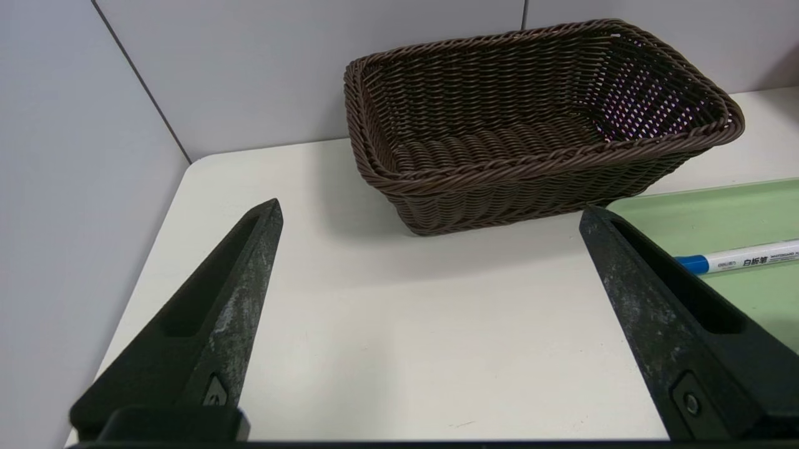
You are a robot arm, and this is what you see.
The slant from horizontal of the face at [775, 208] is 1°.
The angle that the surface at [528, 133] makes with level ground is 1°.
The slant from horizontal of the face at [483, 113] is 80°.
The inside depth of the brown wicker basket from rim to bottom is 9.2 cm.
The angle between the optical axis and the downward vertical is 43°.
